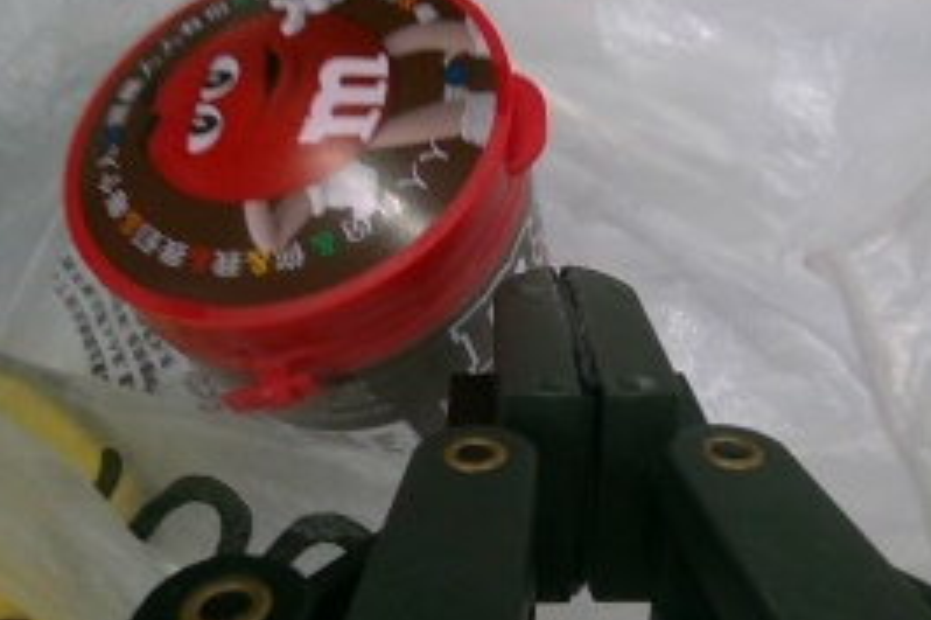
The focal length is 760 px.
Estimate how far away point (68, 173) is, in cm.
10.6
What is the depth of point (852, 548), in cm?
5.8
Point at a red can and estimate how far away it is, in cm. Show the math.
Pixel: (309, 138)
Edge pixels: (179, 346), (491, 25)
Size in pixels = sqrt((491 - 179)**2 + (346 - 25)**2) = 448 px
Actual size ~ 6.0 cm
Depth = focal length * actual size / size in pixels = 760 * 6.0 / 448 = 10.2 cm
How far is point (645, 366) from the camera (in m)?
0.081
